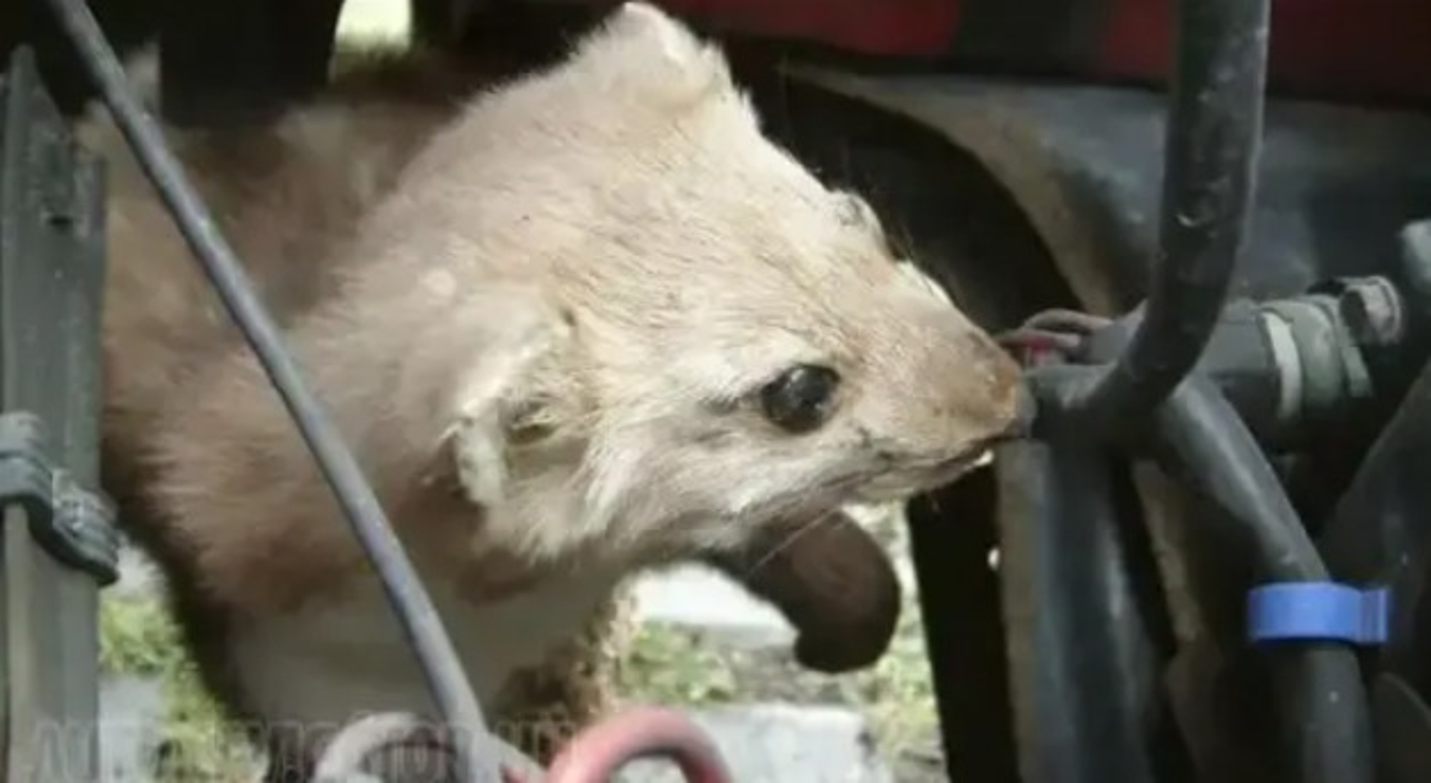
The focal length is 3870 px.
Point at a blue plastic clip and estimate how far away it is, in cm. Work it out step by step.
Position in the image: (1318, 612)
Opposite edges: (1247, 612), (1388, 615)
Size in pixels = √((1388 - 1247)² + (615 - 612)²) = 141 px
Actual size ≈ 2.6 cm
Depth = focal length × actual size / size in pixels = 3870 × 2.6 / 141 = 71.4 cm
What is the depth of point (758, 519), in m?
0.82
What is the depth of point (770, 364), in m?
0.80
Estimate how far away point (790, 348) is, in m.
0.80
